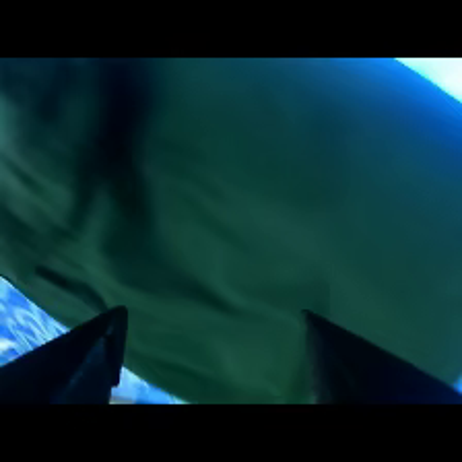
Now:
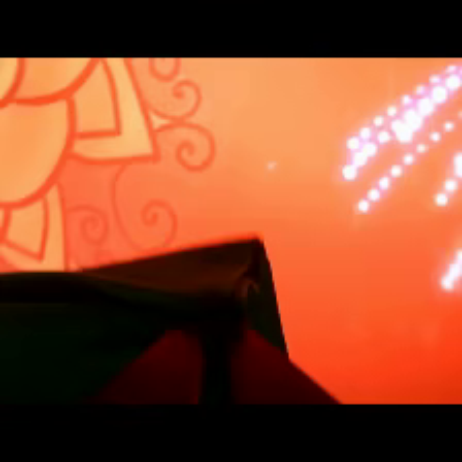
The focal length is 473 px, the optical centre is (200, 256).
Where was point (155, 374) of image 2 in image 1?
on the gripper
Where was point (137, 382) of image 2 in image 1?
on the gripper
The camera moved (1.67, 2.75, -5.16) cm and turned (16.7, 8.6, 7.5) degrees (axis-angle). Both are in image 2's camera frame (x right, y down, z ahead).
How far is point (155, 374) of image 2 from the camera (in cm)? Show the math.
Same point in image 1: it moves with the camera, so can't triangulate
Depth by eye ≈ 11.0 cm
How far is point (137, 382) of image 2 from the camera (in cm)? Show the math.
Same point in image 1: it moves with the camera, so can't triangulate
Depth by eye ≈ 10.6 cm
